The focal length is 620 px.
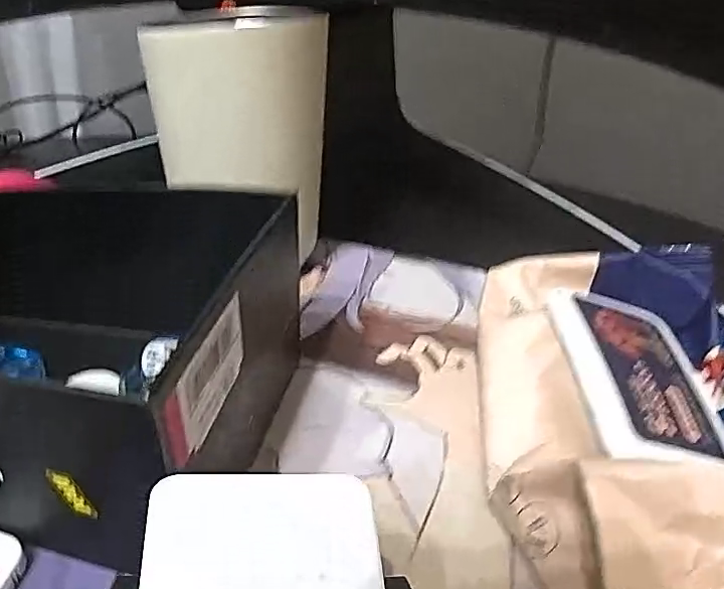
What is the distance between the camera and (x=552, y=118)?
457 mm

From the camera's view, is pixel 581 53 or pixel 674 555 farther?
pixel 581 53

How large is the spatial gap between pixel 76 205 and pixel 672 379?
9.24 inches

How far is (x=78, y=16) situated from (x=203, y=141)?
43.7cm

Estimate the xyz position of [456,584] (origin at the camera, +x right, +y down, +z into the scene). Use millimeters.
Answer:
(30, 82, 164)

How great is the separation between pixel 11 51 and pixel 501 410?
66.7 centimetres

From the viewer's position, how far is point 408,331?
0.902 ft

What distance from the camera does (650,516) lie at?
142 millimetres

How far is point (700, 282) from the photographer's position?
0.763ft

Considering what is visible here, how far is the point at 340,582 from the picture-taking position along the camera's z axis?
0.327ft

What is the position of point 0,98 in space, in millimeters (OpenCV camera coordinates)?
(-409, -260, 623)

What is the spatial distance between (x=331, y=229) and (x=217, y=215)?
14.5cm

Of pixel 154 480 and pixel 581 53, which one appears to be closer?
pixel 154 480

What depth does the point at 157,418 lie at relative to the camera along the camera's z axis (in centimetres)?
12.1

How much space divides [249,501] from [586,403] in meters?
0.12

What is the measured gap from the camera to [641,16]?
0.809ft

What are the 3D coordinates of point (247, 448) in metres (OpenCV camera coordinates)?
(-0.036, 0.049, 0.190)

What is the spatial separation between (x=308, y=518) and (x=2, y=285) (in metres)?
0.22

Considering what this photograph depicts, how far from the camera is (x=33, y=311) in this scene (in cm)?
26.2

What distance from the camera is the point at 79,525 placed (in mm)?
145

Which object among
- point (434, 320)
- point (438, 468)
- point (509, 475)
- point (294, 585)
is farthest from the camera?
point (434, 320)

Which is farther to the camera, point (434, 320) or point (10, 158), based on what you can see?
point (10, 158)

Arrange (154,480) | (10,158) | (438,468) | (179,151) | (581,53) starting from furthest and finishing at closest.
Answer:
(10,158) > (581,53) > (179,151) > (438,468) > (154,480)
